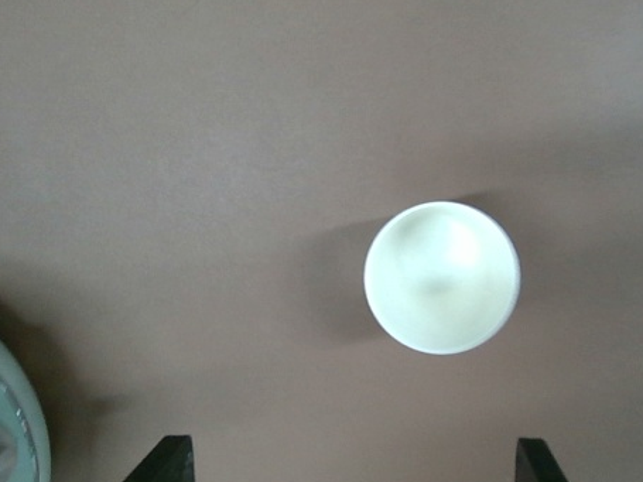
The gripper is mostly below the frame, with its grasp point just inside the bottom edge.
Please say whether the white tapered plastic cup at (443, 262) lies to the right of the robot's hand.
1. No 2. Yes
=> 2
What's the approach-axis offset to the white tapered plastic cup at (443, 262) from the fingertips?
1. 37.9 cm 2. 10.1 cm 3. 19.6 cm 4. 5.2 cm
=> 3
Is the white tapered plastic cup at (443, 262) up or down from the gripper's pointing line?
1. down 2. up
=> 2
